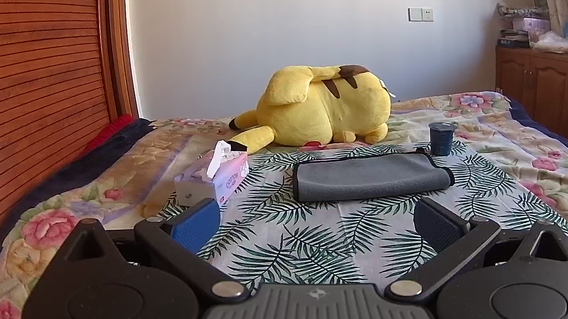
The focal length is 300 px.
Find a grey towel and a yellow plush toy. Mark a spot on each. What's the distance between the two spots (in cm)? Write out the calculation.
Grey towel: at (371, 177), depth ≈ 55.0 cm
Yellow plush toy: at (320, 109), depth ≈ 81.2 cm
Gap in the image plane ≈ 17.0 cm
Depth gap = 81.2 - 55.0 = 26.2 cm
Distance = √(gap in the image plane² + depth gap²) = √(17.0² + 26.2²) = 31.2 cm
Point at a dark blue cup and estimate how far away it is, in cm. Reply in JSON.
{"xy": [441, 137], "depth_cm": 63.9}
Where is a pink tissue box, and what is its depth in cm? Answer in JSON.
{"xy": [218, 177], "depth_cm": 48.5}
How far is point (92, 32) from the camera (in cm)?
70.8
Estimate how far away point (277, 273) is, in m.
0.331
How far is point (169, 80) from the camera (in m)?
1.762
